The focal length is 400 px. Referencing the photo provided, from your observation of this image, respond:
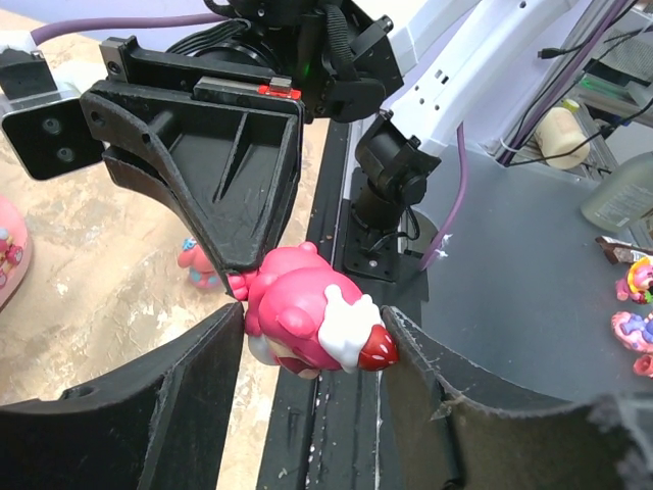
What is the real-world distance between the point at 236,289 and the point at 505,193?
0.65 meters

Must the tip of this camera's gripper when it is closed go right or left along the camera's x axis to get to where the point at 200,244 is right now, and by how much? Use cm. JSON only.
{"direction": "left", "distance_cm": 4.8}

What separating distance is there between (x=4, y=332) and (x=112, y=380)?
13.99 inches

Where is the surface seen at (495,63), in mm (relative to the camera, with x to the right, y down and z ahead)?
(154, -175, 373)

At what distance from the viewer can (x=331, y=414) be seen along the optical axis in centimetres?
37.4

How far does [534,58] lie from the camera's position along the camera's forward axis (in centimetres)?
63.9

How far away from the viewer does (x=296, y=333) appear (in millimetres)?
113

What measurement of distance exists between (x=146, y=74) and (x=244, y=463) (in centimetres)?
30.1

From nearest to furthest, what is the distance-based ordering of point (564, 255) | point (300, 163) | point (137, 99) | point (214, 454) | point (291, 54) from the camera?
point (214, 454) → point (137, 99) → point (300, 163) → point (291, 54) → point (564, 255)

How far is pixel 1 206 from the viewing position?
0.38m

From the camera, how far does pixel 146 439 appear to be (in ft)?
0.23

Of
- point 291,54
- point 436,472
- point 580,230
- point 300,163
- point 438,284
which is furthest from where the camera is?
point 580,230

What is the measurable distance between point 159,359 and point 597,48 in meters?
0.76

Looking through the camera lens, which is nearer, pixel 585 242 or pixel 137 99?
pixel 137 99

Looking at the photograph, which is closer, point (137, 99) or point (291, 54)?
point (137, 99)

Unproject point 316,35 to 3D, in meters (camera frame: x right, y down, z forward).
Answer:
(-0.010, -0.137, 0.255)

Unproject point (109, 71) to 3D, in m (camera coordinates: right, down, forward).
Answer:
(-0.108, -0.085, 0.190)

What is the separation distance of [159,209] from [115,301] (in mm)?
128

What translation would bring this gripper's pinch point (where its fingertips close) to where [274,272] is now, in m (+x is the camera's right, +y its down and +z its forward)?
(-0.012, -0.016, -0.009)

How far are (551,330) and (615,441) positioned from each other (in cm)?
56.0

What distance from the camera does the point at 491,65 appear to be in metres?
0.37

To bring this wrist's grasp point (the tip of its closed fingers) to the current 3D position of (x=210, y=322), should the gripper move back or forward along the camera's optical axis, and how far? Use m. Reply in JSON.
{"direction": "back", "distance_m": 0.025}

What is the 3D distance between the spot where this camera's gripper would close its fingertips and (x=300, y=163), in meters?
0.10

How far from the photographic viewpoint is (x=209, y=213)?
0.16 metres

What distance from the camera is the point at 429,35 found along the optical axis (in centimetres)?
29.9

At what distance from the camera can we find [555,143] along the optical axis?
0.77m

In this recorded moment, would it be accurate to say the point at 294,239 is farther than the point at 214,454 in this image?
Yes
